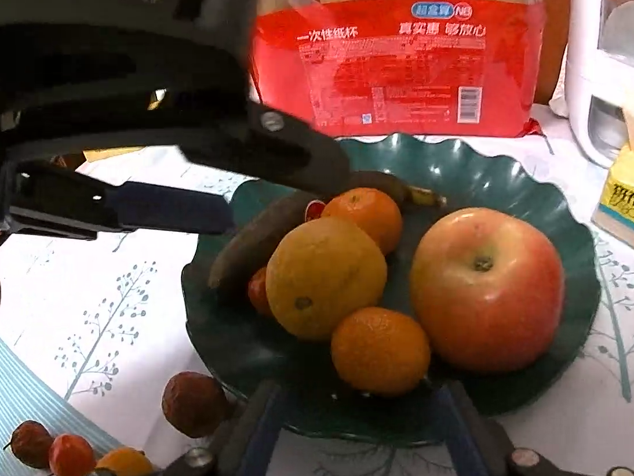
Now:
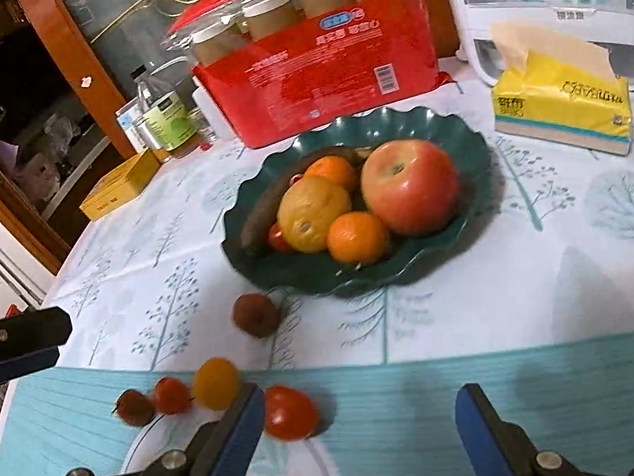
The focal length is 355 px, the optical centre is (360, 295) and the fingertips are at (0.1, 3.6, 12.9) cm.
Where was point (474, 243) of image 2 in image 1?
[543, 398]
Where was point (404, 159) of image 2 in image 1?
[500, 252]
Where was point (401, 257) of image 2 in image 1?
[437, 402]
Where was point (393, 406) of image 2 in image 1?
out of view
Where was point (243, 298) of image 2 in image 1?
[184, 377]
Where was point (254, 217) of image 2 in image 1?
[239, 244]
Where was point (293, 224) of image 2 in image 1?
[289, 289]
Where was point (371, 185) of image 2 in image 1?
[431, 271]
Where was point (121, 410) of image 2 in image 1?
[16, 447]
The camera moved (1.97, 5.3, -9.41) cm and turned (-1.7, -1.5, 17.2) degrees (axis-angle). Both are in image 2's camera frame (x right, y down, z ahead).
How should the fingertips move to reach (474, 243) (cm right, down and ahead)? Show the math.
In image 1: (543, 398)
Lens distortion: too large to triangulate
Estimated depth ≈ 24.0 cm
Right of the camera ≈ 8.1 cm
Down from the camera ≈ -3.7 cm
From the fingertips = (right, down, depth) − fingertips = (8.1, -3.7, 24.0) − (0.1, 3.6, 12.9) = (8.0, -7.3, 11.1) cm
Would closing now pinch that exact spot? no
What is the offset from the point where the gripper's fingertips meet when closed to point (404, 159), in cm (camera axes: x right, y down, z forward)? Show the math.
In image 1: (500, 252)
Lens distortion: small
Without the rotation = (500, 252) rotated by (1.7, 1.5, -17.2) degrees = (491, 199)
Shift in x = 491 − 404 = 87 px
Pixels from centre = 491 − 360 = 131 px
Depth = (focal length × move right − pixels from centre × move ahead) / shift = (355 × 1.97 − 131 × (-9.41)) / 87 = (699.35 − (-1232.71)) / 87 = 1932.06 / 87 = 22.2 cm
Right of the camera ≈ 3.0 cm
Down from the camera ≈ -9.0 cm
From the fingertips = (right, down, depth) − fingertips = (3.0, -9.0, 22.2) − (0.1, 3.6, 12.9) = (2.9, -12.6, 9.3) cm
Would closing now pinch that exact spot? no
